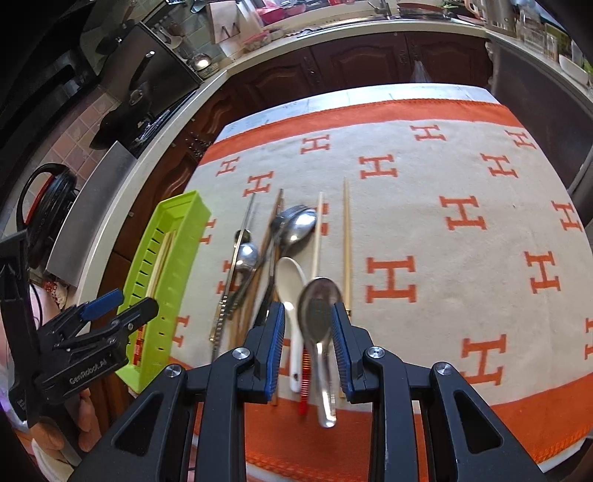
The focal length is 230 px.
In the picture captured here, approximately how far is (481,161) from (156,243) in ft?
1.708

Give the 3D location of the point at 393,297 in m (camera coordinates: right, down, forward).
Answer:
(0.077, 0.038, 0.190)

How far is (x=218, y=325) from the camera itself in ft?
0.773

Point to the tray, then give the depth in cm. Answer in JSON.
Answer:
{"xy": [178, 237], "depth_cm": 27.1}

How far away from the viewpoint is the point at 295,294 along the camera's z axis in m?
0.216

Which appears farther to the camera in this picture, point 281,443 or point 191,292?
point 191,292

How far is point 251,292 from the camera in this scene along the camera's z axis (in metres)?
0.240

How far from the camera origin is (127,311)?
136 millimetres

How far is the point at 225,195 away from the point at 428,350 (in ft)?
1.149

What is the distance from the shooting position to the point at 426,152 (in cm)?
24.9

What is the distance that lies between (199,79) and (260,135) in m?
0.639

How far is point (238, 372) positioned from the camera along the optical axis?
7.3cm

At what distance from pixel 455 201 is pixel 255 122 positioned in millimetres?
454

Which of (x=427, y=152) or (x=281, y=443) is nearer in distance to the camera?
(x=281, y=443)

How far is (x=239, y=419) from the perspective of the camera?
55mm

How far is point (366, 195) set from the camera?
250 mm

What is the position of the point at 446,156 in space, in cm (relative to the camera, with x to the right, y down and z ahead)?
(18.1, -12.8, 23.5)

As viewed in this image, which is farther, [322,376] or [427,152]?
[427,152]
